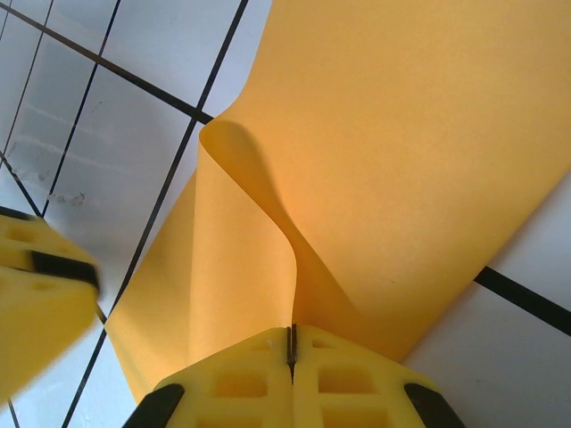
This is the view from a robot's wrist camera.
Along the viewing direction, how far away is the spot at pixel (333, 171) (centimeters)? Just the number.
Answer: 9.8
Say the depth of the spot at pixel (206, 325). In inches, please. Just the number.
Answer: 4.5
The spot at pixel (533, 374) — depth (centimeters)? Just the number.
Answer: 6.8
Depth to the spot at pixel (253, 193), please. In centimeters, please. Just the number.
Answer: 11.2
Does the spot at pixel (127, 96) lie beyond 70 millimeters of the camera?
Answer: yes
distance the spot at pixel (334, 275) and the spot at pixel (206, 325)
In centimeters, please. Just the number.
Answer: 4.9
